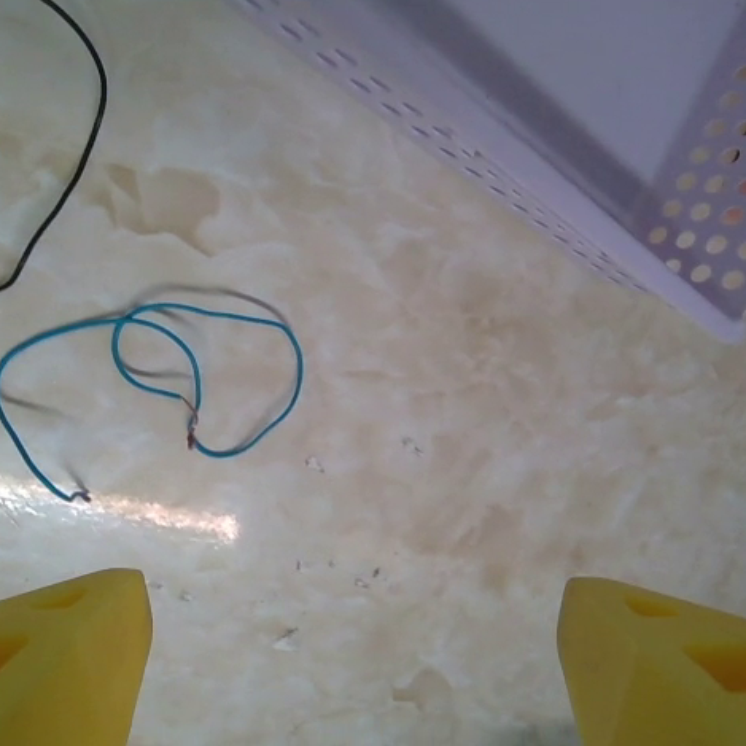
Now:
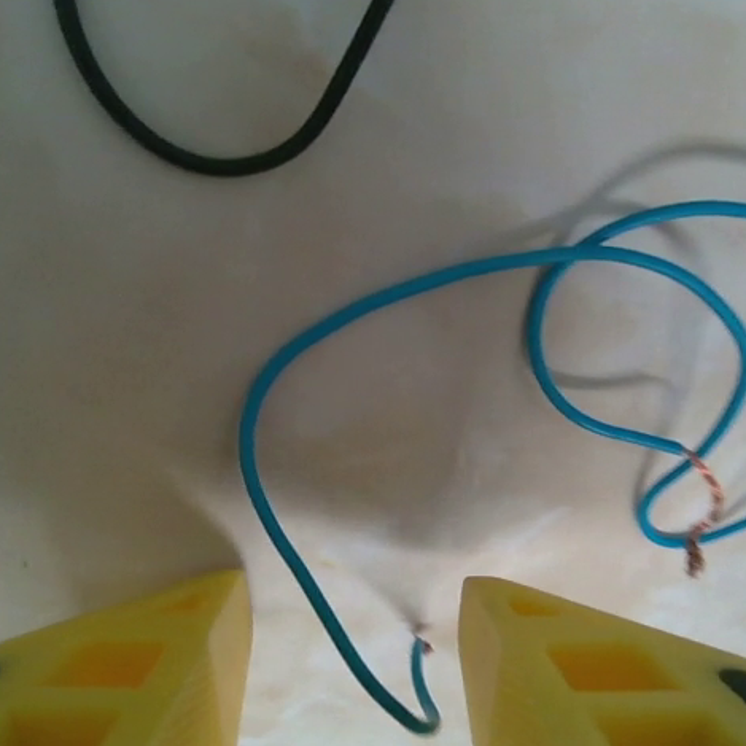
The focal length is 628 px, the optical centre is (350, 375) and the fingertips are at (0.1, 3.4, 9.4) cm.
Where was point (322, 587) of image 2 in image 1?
[32, 458]
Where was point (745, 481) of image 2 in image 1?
[248, 424]
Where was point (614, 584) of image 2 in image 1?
[192, 478]
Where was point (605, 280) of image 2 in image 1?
[143, 332]
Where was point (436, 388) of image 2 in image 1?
[76, 372]
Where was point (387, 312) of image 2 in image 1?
[50, 340]
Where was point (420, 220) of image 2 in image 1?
[61, 308]
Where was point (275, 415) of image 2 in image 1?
[8, 379]
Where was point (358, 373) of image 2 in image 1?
[41, 363]
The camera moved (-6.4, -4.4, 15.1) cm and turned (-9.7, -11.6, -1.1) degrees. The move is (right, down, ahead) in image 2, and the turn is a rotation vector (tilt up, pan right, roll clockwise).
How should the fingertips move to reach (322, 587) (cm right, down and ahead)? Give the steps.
Match in image 1: (32, 458)
Lens distortion: small
With the camera's turn undone = (32, 458) rotated by (9.7, 11.6, 1.1) degrees = (180, 344)
Shift in y = 344 - 587 = -243 px
Pixels from centre = 344 - 375 = -31 px
Depth = (focal length * move down - pixels from centre * move ahead) / shift = (628 * (-4.4) - (-31) * 15.1) / (-243) = (-2763.2 - (-468.1)) / (-243) = -2295.1 / (-243) = 9.4 cm
Right of the camera = (x - centre x) * depth / focal length = (322 - 350) * 9.4 / 628 = -0.4 cm
Down from the camera = (y - centre y) * depth / focal length = (587 - 375) * 9.4 / 628 = 3.2 cm
Offset = (right, down, depth) - fingertips = (-0.4, 3.2, 9.4) - (0.1, 3.4, 9.4) = (-0.5, -0.2, 0.0) cm
If I closed now, would that point be between the fingertips? yes
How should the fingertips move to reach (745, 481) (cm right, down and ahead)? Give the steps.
Match in image 1: (248, 424)
Lens distortion: small
With the camera's turn undone = (248, 424) rotated by (9.7, 11.6, 1.1) degrees = (376, 316)
Shift in x = 376 - 745 = -369 px
Pixels from centre = 376 - 350 = 26 px
Depth = (focal length * move right - pixels from centre * move ahead) / shift = (628 * (-6.4) - 26 * 15.1) / (-369) = (-4019.2 - 392.6) / (-369) = -4411.8 / (-369) = 12.0 cm
Right of the camera = (x - centre x) * depth / focal length = (745 - 350) * 12.0 / 628 = 7.5 cm
Down from the camera = (y - centre y) * depth / focal length = (481 - 375) * 12.0 / 628 = 2.0 cm
Offset = (right, down, depth) - fingertips = (7.5, 2.0, 12.0) - (0.1, 3.4, 9.4) = (7.4, -1.4, 2.6) cm
If I closed now, would that point be between the fingertips? no
